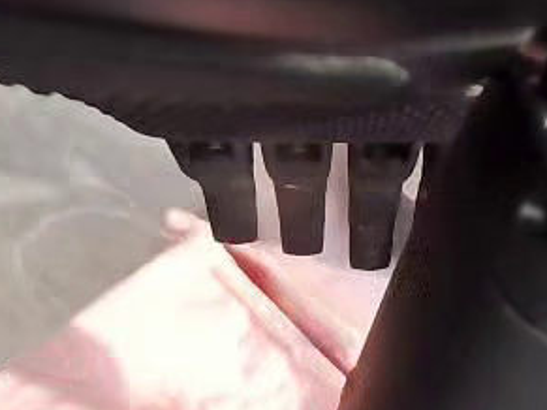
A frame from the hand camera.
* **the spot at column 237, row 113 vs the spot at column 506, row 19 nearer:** spot at column 506, row 19
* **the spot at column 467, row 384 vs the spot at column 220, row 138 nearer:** spot at column 467, row 384
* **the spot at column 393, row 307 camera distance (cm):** 7.2
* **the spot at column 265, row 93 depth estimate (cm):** 6.4
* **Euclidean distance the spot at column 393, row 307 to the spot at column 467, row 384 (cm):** 1.7
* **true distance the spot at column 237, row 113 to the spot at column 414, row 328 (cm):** 3.4
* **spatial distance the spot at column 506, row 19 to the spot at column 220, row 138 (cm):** 4.5
